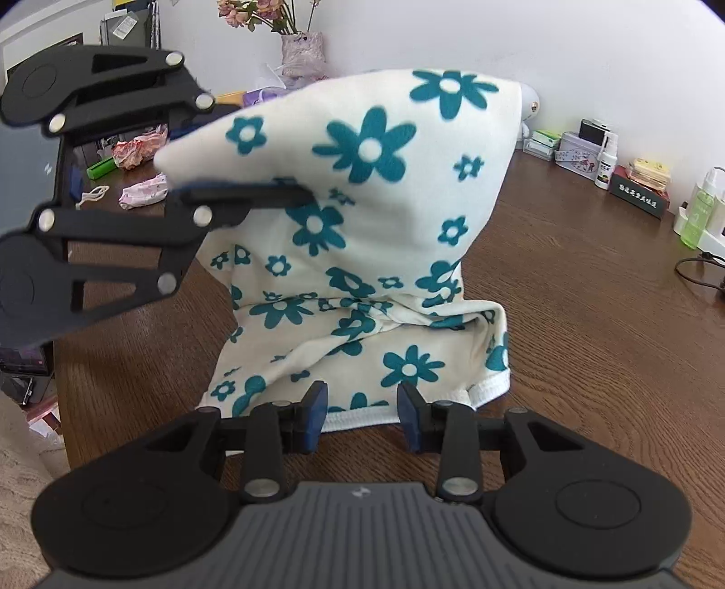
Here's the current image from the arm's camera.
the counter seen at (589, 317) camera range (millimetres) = 219
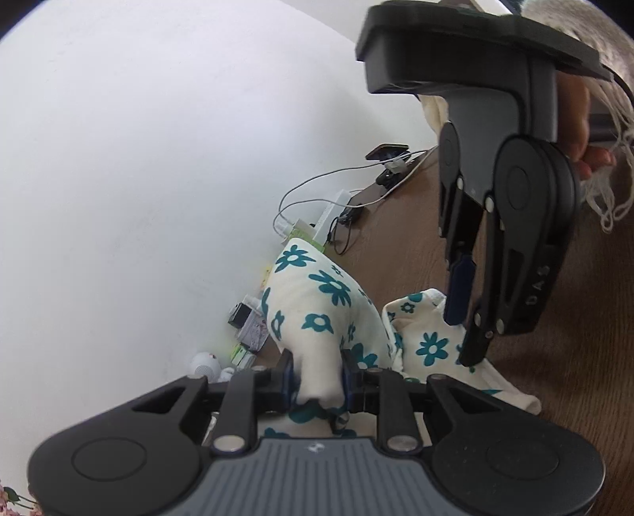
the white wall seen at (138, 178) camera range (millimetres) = 647
